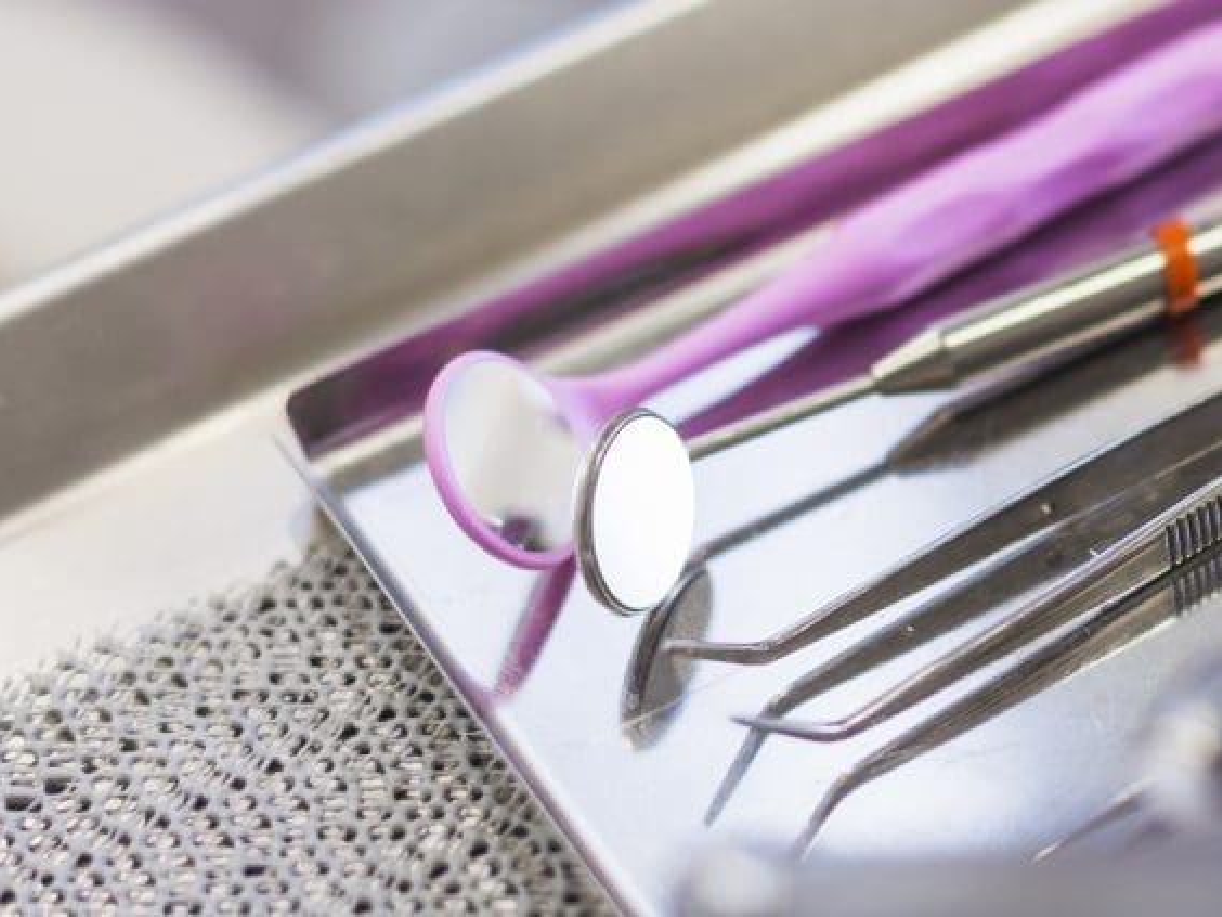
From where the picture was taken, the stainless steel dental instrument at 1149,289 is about 45.3 cm away.
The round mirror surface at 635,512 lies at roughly 41.8 cm from the camera.
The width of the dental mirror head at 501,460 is 2.4 cm.
